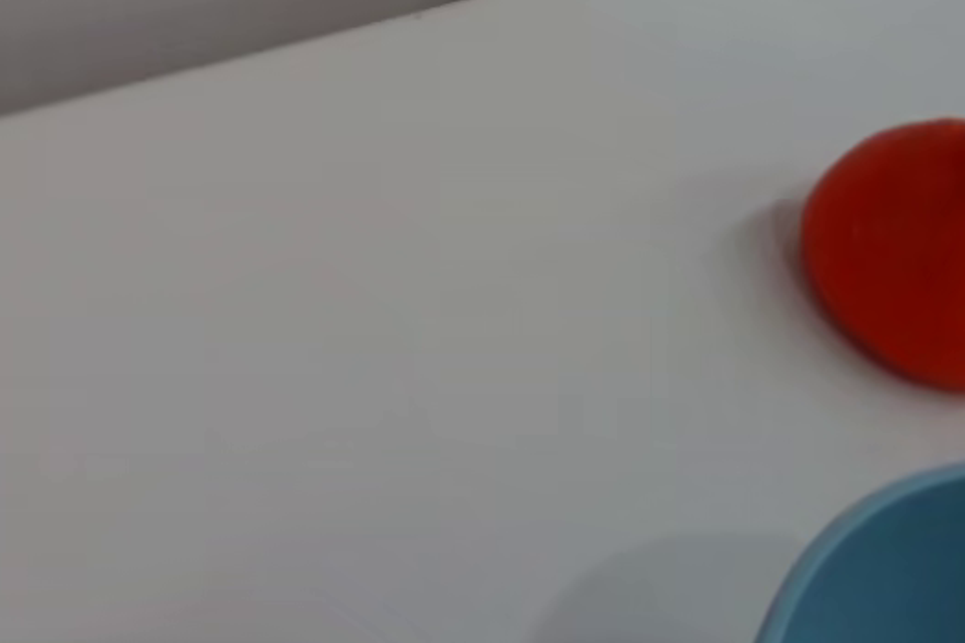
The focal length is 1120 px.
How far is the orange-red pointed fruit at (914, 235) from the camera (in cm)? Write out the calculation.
Physical size ≈ 7.8 cm
Edges: (914, 124), (914, 382)
Size in the image = 382 - 124 = 258 px
Depth = focal length · physical size / size in the image = 1120 · 7.8 / 258 = 33.9 cm
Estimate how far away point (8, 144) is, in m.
0.330
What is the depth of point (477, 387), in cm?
30.6
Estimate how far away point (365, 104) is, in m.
0.377
